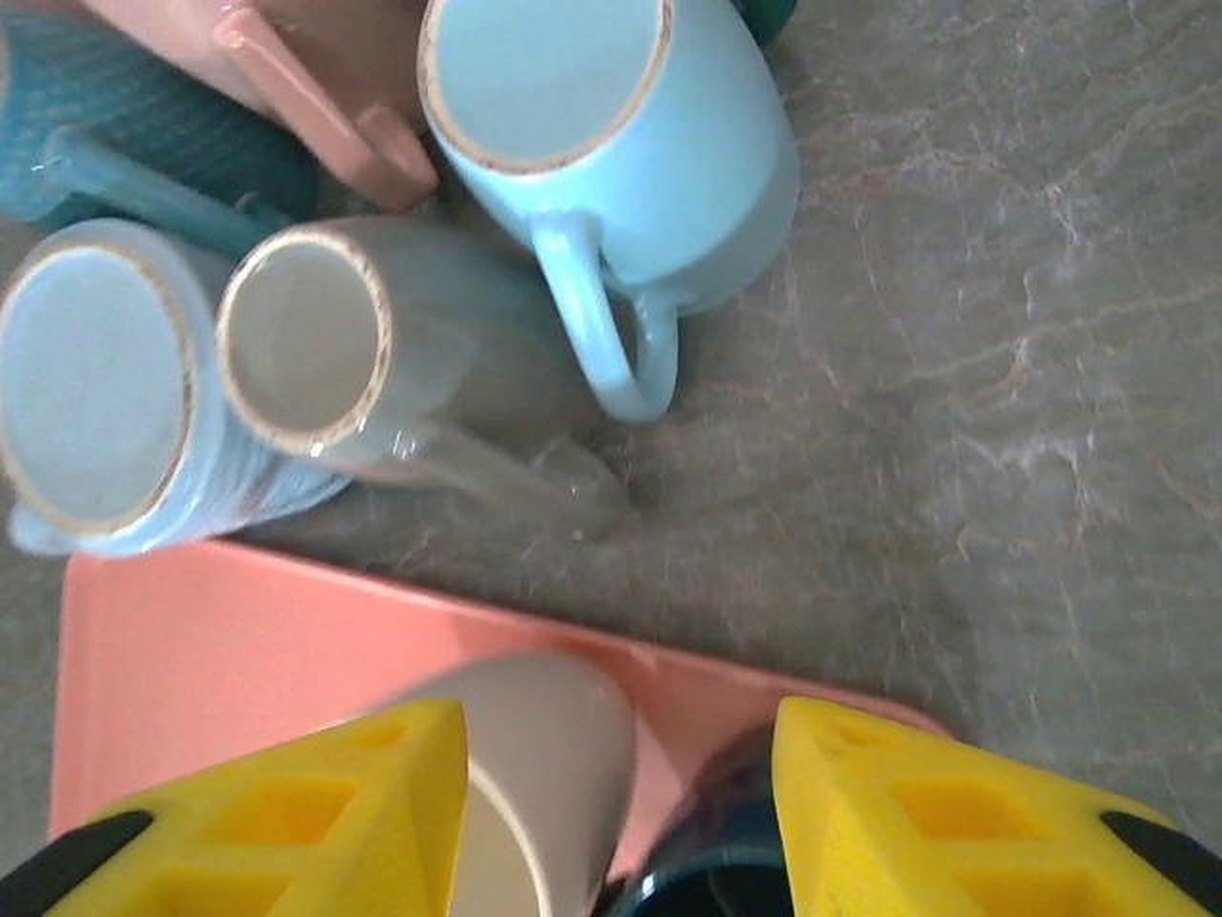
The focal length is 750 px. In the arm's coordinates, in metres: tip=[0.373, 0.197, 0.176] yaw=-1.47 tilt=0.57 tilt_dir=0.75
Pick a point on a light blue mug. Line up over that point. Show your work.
Light blue mug: pixel (617, 132)
Where the gripper would land: (797, 558)
Gap right in the image ≈ -0.020 m
Gap up in the image ≈ 0.097 m
Image right, in the arm's axes = (cos(yaw), sin(yaw)) = (cos(-1.47), sin(-1.47)) = (0.101, -0.995)
Image up, in the arm's axes = (-sin(yaw), cos(yaw)) = (0.995, 0.101)
Move = gap right * image right + gap up * image up = -0.020 * (0.101, -0.995) + 0.097 * (0.995, 0.101) = (0.094, 0.030) m
Target = tip + move = (0.373, 0.197) + (0.094, 0.030) = (0.467, 0.227) m
Length of the move = sqrt(0.094^2 + 0.030^2) = 0.099 m
Lined up to begin with (within 0.02 m)? 0.099 >= 0.02, so no
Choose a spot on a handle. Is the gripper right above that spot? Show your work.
Handle: pixel (638, 396)
Where the gripper would land: (797, 558)
Gap right in the image ≈ -0.036 m
Gap up in the image ≈ 0.049 m
Image right, in the arm's axes = (cos(yaw), sin(yaw)) = (cos(-1.47), sin(-1.47)) = (0.101, -0.995)
Image up, in the arm's axes = (-sin(yaw), cos(yaw)) = (0.995, 0.101)
Move = gap right * image right + gap up * image up = -0.036 * (0.101, -0.995) + 0.049 * (0.995, 0.101) = (0.045, 0.041) m
Target = tip + move = (0.373, 0.197) + (0.045, 0.041) = (0.418, 0.238) m
Length of the move = sqrt(0.045^2 + 0.041^2) = 0.061 m
Lined up (within 0.02 m)? 0.061 >= 0.02, so no
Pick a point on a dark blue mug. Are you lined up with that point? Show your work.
Dark blue mug: pixel (728, 860)
Where the gripper would land: (797, 558)
Gap right in the image ≈ -0.002 m
Gap up in the image ≈ -0.054 m
Image right, in the arm's axes = (cos(yaw), sin(yaw)) = (cos(-1.47), sin(-1.47)) = (0.101, -0.995)
Image up, in the arm's axes = (-sin(yaw), cos(yaw)) = (0.995, 0.101)
Move = gap right * image right + gap up * image up = -0.002 * (0.101, -0.995) + (-0.054) * (0.995, 0.101) = (-0.054, -0.003) m
Target = tip + move = (0.373, 0.197) + (-0.054, -0.003) = (0.319, 0.194) m
Length of the move = sqrt((-0.054)^2 + (-0.003)^2) = 0.054 m
Lined up (within 0.02 m)? 0.054 >= 0.02, so no
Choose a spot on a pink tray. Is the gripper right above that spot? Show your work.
Pink tray: pixel (205, 654)
Where the gripper would land: (797, 558)
Gap right in the image ≈ -0.248 m
Gap up in the image ≈ -0.053 m
Image right, in the arm's axes = (cos(yaw), sin(yaw)) = (cos(-1.47), sin(-1.47)) = (0.101, -0.995)
Image up, in the arm's axes = (-sin(yaw), cos(yaw)) = (0.995, 0.101)
Move = gap right * image right + gap up * image up = -0.248 * (0.101, -0.995) + (-0.053) * (0.995, 0.101) = (-0.078, 0.241) m
Target = tip + move = (0.373, 0.197) + (-0.078, 0.241) = (0.295, 0.438) m
Length of the move = sqrt((-0.078)^2 + 0.241^2) = 0.253 m
Lined up (within 0.02 m)? 0.253 >= 0.02, so no
